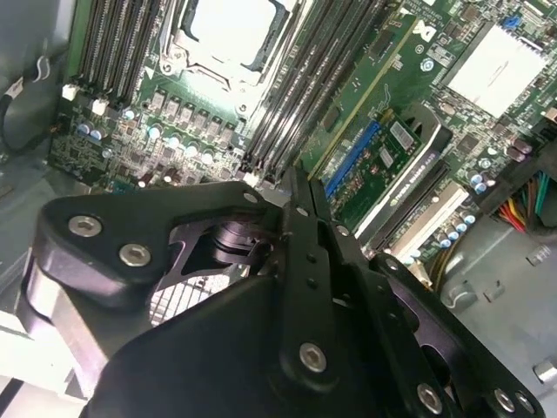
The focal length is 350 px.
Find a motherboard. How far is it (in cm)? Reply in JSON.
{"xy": [153, 69], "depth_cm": 23.0}
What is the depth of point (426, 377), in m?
0.072
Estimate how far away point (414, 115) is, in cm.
20.3
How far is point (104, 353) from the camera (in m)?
0.063
